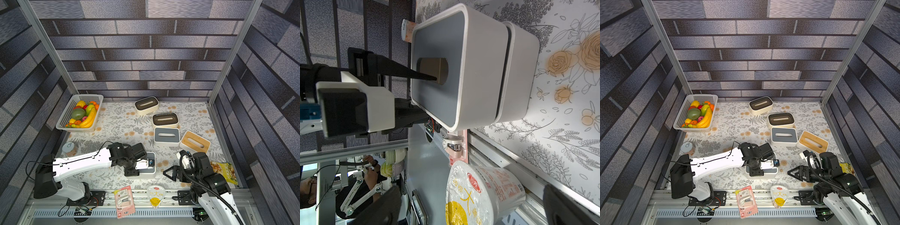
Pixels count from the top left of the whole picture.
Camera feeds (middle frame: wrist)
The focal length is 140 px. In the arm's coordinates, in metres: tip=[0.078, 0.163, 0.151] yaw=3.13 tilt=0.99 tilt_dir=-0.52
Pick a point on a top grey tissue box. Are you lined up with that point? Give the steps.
Top grey tissue box: at (482, 70)
Where the gripper would land if lowered straight down: (564, 151)
Error right in the image ≈ -0.041 m
Error up in the image ≈ 0.088 m
Image right, in the arm's axes = (cos(yaw), sin(yaw)) = (cos(3.13), sin(3.13)) = (-1.000, 0.012)
Image up, in the arm's axes = (-sin(yaw), cos(yaw)) = (-0.012, -1.000)
Move = error right * image right + error up * image up = -0.041 * (-1.000, 0.012) + 0.088 * (-0.012, -1.000) = (0.040, -0.088) m
Goal = tip + move = (0.078, 0.163) + (0.040, -0.088) = (0.118, 0.075) m
Length of the move = sqrt(0.040^2 + (-0.088)^2) = 0.097 m
Lined up (within 0.02 m)? 0.097 >= 0.02, so no
